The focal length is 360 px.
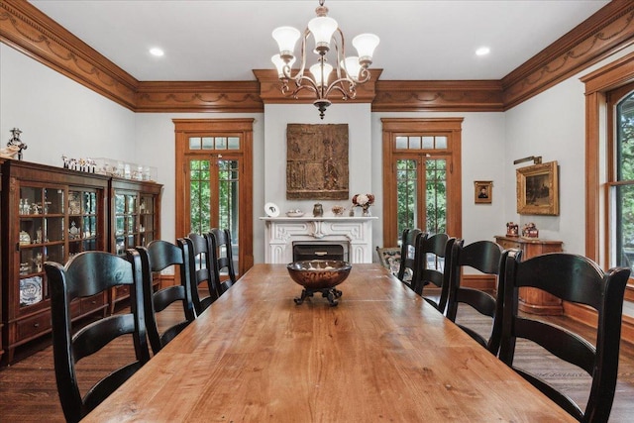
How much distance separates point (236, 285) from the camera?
1999 mm

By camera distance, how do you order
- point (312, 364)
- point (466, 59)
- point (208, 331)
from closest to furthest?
1. point (312, 364)
2. point (208, 331)
3. point (466, 59)

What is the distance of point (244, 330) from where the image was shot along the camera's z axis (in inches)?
49.0

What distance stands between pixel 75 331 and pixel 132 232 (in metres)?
1.33

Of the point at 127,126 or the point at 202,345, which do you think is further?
the point at 127,126

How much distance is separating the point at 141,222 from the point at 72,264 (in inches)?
161

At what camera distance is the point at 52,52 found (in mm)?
3543

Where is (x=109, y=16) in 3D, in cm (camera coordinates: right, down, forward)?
(-194, -183, 335)

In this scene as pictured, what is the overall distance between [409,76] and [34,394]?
507 cm

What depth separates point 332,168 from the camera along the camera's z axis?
4.86 meters

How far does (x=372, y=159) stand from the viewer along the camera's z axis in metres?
5.16

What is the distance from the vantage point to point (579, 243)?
12.4 ft

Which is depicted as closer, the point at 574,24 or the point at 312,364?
the point at 312,364

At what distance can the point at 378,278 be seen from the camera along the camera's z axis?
7.31 feet

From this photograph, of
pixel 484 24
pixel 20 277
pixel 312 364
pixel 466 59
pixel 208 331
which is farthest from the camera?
pixel 466 59

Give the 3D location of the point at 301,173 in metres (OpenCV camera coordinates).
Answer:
(-0.21, -0.51, 4.86)

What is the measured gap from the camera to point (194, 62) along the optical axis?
14.5ft

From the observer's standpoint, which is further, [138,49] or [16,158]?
[138,49]

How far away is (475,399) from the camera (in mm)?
774

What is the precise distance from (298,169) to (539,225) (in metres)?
3.12

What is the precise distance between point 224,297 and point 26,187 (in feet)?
7.40

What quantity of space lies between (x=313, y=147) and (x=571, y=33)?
307cm

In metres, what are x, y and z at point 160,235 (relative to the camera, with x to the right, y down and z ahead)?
(-2.28, 0.35, 5.22)
